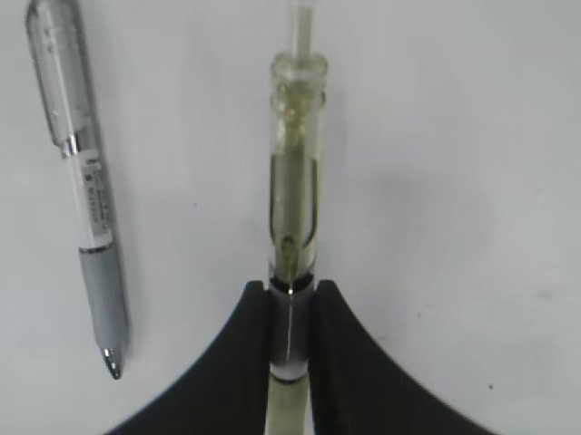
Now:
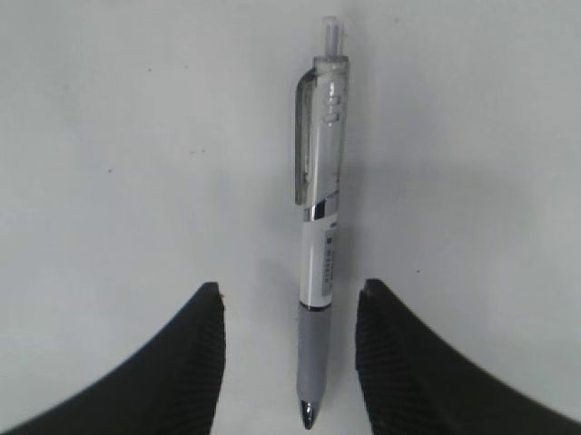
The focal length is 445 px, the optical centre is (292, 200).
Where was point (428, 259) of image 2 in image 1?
[201, 189]
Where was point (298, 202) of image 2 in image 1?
[55, 142]
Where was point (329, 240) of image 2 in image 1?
[87, 178]
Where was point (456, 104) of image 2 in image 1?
[190, 28]
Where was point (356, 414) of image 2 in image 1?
[167, 357]
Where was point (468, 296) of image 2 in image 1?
[246, 221]
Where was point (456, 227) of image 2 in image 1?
[219, 153]
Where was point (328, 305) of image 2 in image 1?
[105, 245]
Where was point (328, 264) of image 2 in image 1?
[94, 202]
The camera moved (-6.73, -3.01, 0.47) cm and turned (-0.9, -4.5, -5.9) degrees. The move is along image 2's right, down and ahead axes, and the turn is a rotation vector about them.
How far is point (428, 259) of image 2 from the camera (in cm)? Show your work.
In image 1: (201, 189)
Lens distortion: small
Corrected for the turn = (201, 189) rotated by (0.9, 4.5, 5.9) degrees = (239, 175)
Parallax in x = 239 - 428 = -189 px
Pixels from centre = 239 - 292 = -53 px
Depth = (focal length * move right - pixels from centre * move ahead) / parallax = (445 * (-6.73) - (-53) * 0.47) / (-189) = (-2994.85 - (-24.91)) / (-189) = -2969.94 / (-189) = 15.7 cm
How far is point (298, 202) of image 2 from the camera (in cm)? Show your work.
In image 1: (55, 142)
Lens distortion: small
Corrected for the turn = (55, 142) rotated by (0.9, 4.5, 5.9) degrees = (105, 116)
Parallax in x = 105 - 298 = -193 px
Pixels from centre = 105 - 292 = -187 px
Depth = (focal length * move right - pixels from centre * move ahead) / parallax = (445 * (-6.73) - (-187) * 0.47) / (-193) = (-2994.85 - (-87.89)) / (-193) = -2906.96 / (-193) = 15.1 cm
